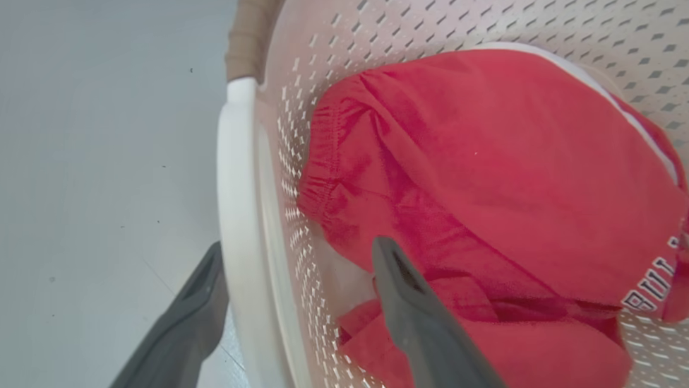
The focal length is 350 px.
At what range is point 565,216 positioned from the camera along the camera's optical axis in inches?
7.65

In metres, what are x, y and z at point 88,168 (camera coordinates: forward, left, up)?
(0.242, 0.191, 0.020)

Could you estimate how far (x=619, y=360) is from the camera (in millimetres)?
180

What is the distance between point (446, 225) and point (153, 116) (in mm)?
220

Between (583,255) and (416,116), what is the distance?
0.118 m

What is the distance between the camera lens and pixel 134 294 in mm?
241

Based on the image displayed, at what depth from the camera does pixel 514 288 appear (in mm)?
201

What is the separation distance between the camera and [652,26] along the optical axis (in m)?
0.189

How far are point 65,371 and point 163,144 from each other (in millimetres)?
187

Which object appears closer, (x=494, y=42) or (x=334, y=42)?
(x=334, y=42)

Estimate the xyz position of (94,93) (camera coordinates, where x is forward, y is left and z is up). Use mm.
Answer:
(245, 187, 76)

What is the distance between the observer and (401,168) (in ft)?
0.643

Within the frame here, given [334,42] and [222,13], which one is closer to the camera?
[334,42]

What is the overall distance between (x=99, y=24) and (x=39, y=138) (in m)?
0.097

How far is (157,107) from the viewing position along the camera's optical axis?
0.824 ft

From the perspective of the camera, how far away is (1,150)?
0.232 metres

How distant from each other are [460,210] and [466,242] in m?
0.020

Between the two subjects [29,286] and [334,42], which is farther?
[29,286]

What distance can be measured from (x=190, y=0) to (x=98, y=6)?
72 millimetres

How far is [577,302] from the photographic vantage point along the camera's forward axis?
0.206 m

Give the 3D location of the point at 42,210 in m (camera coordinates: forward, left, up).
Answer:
(0.233, 0.226, -0.011)
